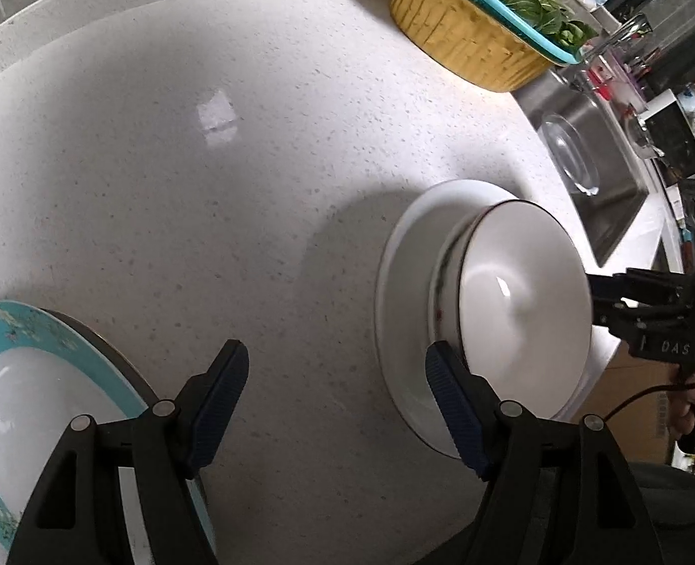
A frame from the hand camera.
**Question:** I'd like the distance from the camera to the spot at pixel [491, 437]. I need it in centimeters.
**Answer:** The depth is 7 cm.

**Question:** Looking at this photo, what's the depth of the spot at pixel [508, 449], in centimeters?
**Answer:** I'd estimate 6 cm.

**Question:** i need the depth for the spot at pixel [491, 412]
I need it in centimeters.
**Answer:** The depth is 7 cm.

